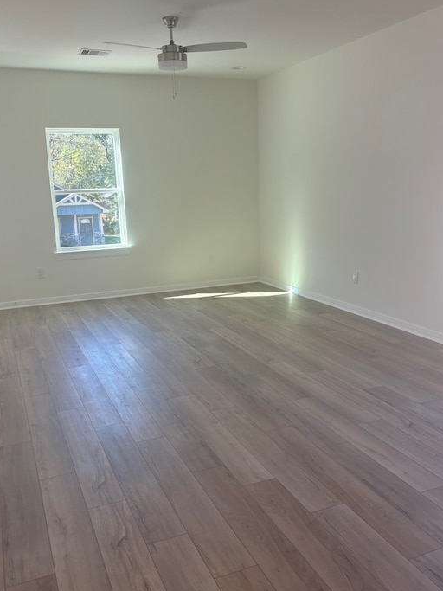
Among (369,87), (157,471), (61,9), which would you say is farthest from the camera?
(369,87)

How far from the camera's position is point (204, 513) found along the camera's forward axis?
2.24 metres

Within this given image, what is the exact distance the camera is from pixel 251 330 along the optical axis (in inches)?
197

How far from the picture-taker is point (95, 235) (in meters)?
6.54

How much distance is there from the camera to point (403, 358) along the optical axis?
13.3ft

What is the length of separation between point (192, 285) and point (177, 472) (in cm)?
460

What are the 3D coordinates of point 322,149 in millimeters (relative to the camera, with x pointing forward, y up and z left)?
(5696, 1607, -1109)

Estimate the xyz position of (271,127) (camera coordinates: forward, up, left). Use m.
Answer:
(6.72, 2.17, -0.64)

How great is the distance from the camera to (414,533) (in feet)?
6.74

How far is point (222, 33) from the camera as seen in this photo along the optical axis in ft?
14.8

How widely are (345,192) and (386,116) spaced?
0.91 m

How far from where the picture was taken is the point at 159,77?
6.42 meters

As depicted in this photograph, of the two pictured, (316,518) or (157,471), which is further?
(157,471)

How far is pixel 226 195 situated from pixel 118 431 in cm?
459

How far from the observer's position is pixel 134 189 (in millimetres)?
6522

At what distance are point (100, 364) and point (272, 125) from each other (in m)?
4.06

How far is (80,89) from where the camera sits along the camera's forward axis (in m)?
6.10

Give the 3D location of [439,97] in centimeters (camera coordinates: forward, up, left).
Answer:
(414, 159, -174)

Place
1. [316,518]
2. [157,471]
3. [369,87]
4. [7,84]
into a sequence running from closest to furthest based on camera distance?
[316,518]
[157,471]
[369,87]
[7,84]

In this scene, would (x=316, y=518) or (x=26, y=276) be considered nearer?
(x=316, y=518)

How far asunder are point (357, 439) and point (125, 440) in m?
1.28

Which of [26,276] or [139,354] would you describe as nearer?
[139,354]

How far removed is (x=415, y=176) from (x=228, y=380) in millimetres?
2423
